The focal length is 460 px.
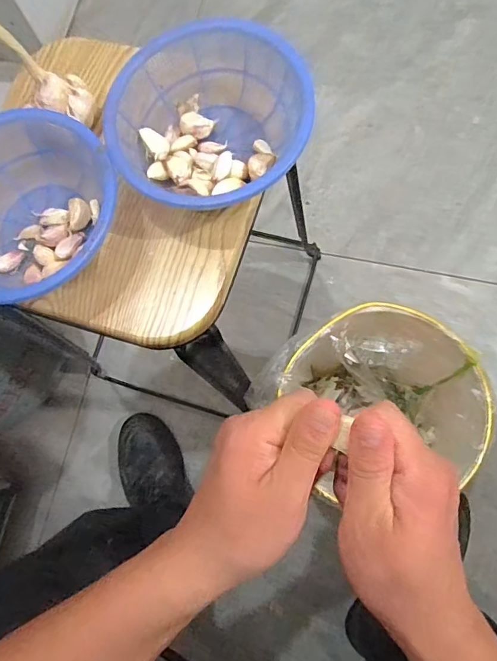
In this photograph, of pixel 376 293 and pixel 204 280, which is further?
pixel 376 293

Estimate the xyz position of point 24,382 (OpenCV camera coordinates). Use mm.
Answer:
(-325, 76, 659)

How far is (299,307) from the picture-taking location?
0.830m

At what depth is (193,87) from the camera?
415 mm

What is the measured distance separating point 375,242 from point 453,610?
708 millimetres

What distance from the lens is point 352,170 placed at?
0.903 m

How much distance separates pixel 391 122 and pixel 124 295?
2.420ft

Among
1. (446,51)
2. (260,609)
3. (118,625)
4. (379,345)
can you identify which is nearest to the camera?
(118,625)

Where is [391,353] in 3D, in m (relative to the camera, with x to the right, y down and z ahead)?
(0.163, 0.027, 0.538)

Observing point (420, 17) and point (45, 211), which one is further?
point (420, 17)

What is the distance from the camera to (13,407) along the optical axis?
2.198ft

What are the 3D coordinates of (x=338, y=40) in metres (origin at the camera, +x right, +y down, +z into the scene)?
(0.188, -0.608, 0.992)

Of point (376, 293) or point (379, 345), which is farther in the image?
point (376, 293)

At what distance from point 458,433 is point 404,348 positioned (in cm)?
12.5

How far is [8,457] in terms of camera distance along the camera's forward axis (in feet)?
2.681

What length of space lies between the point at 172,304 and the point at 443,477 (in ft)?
0.784

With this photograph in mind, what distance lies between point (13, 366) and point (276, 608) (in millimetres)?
548

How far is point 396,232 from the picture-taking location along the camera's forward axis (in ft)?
2.825

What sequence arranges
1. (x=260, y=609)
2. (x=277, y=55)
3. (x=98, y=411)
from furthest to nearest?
(x=98, y=411) → (x=260, y=609) → (x=277, y=55)

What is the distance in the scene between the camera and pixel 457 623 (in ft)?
0.752

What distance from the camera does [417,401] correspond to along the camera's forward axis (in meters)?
0.700

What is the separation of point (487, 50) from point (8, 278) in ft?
3.372

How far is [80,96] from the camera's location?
1.345 ft
